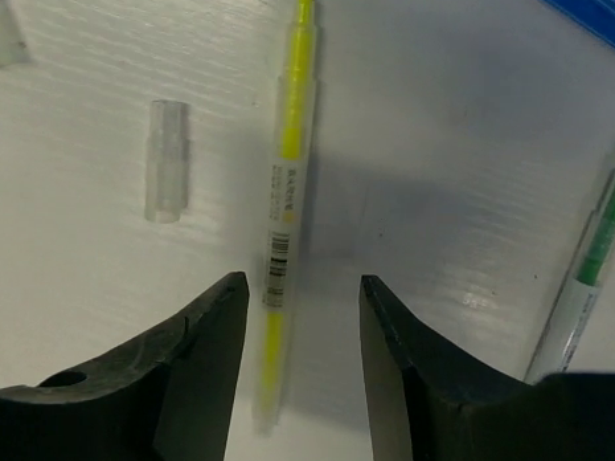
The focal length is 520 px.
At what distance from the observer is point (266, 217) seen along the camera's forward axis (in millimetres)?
154

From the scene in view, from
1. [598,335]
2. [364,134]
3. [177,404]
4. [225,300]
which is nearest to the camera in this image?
[177,404]

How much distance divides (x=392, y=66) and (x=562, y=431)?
11.8cm

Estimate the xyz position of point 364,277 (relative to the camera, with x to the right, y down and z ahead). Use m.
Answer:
(0.016, 0.013, 0.146)

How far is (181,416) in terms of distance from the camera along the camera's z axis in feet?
0.284

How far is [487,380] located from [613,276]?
0.359 feet

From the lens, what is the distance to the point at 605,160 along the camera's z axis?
144 millimetres

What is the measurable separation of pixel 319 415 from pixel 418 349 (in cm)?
10.4

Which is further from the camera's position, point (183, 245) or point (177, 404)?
point (183, 245)

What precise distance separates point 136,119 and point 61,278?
0.191ft

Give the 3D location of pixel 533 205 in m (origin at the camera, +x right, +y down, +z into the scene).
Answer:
(0.066, -0.007, 0.150)

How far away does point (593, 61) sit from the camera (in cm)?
13.4

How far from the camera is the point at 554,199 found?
5.88 inches

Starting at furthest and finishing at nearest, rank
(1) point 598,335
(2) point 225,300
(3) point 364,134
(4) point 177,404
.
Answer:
(1) point 598,335
(3) point 364,134
(2) point 225,300
(4) point 177,404

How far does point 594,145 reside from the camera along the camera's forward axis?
0.468 ft

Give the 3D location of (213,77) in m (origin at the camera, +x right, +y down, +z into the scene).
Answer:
(-0.025, -0.041, 0.138)

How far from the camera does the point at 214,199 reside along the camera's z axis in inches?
5.98

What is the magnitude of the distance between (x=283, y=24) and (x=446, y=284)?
0.090 m

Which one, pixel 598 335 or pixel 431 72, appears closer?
pixel 431 72

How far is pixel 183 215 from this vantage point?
15.4 cm

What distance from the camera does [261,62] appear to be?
136 mm

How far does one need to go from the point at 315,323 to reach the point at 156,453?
97mm
